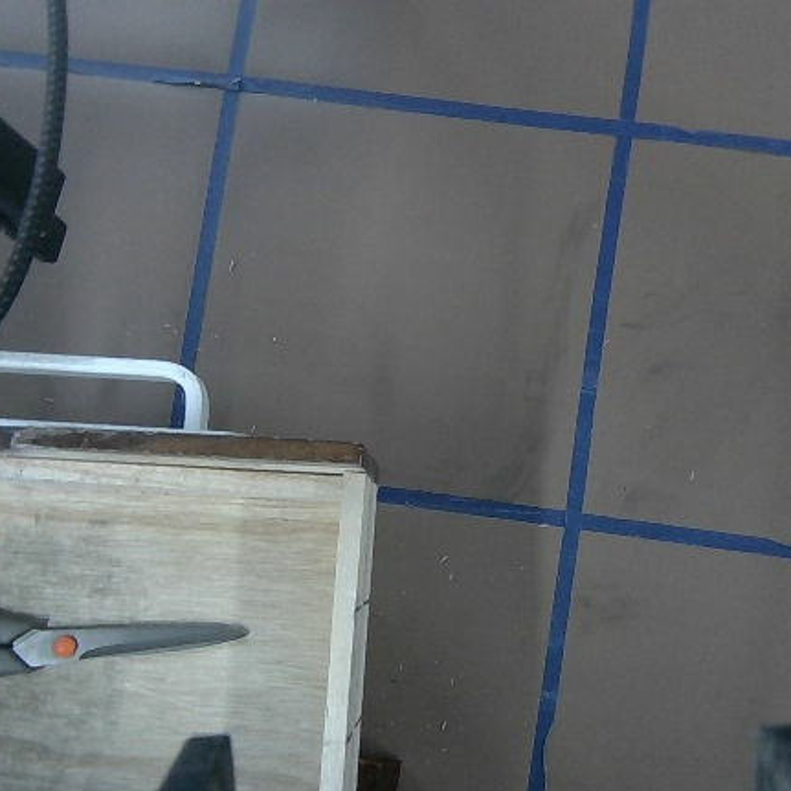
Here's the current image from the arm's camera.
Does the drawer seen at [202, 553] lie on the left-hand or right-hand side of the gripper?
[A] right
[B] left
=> [B] left
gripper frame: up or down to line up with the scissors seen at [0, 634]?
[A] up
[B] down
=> [B] down
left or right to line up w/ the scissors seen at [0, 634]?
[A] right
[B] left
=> [B] left
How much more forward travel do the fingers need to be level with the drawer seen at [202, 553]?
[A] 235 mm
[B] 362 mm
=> [A] 235 mm
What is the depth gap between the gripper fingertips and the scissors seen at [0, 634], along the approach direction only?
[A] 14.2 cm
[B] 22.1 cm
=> [B] 22.1 cm
